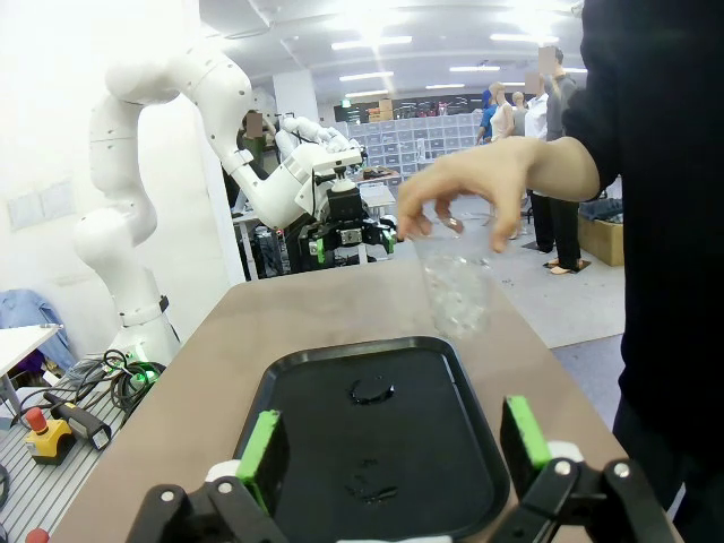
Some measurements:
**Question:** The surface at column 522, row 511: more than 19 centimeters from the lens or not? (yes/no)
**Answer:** no

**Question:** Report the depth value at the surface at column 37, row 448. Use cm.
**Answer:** 55.2 centimeters

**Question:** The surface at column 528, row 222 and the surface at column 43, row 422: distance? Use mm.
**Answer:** 4697 millimeters

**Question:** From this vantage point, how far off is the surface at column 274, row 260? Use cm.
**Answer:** 368.3 centimeters

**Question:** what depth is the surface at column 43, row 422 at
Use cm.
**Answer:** 57.0 centimeters

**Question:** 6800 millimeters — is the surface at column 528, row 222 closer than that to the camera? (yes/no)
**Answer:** yes

